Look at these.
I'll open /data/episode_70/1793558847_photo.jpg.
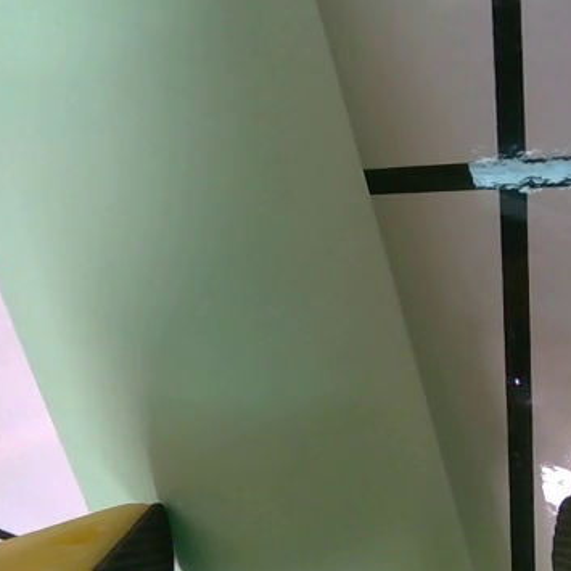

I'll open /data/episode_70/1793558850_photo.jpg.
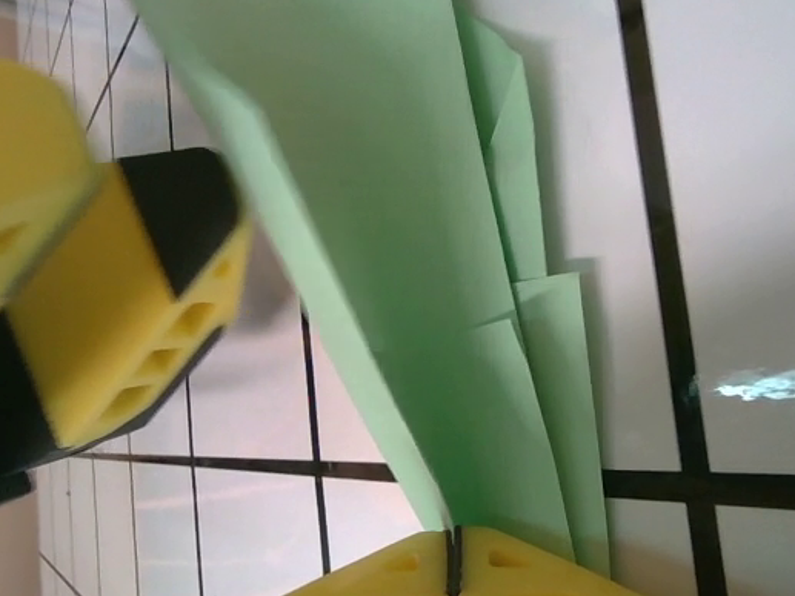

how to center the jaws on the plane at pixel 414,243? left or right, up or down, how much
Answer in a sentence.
Lining the jaws up with the plane at pixel 414,243 requires a translation of 0.7 cm left and 4.1 cm up.

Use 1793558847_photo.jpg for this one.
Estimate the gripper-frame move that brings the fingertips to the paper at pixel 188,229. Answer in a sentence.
To land the fingertips on the paper at pixel 188,229, translate the gripper 2.6 cm left, 3.9 cm up and 2.2 cm forward.

